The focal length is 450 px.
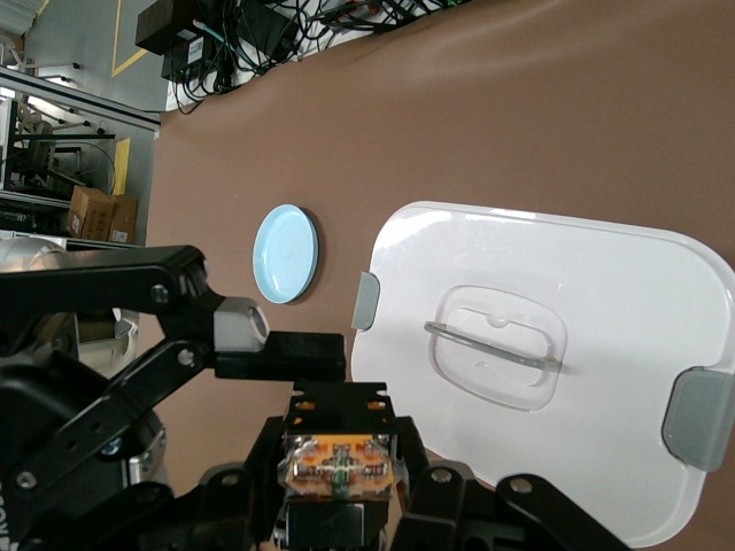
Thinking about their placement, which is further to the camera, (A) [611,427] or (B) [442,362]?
(B) [442,362]

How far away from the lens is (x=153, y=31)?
1.064 m

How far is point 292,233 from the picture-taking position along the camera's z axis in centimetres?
79.9

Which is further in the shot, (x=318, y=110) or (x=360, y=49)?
(x=318, y=110)

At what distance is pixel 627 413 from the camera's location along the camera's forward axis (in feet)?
1.036

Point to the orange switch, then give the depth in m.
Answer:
[341, 468], 0.141 m

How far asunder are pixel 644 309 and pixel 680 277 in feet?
0.102

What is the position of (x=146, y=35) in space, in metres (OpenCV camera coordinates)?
(-0.553, -0.600, 1.089)

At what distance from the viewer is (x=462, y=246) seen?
41.4 cm

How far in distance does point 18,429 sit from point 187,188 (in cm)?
106.2

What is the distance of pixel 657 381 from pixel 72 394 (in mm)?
338

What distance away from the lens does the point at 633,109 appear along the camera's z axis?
18.24 inches

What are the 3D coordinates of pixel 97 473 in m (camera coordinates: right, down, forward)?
(-0.088, 0.064, 0.142)

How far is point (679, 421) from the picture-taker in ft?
0.960

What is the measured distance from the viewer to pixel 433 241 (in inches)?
17.11

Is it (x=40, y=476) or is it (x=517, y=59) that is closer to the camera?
(x=40, y=476)

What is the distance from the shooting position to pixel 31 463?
138 millimetres

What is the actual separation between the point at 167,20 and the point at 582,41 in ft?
3.063
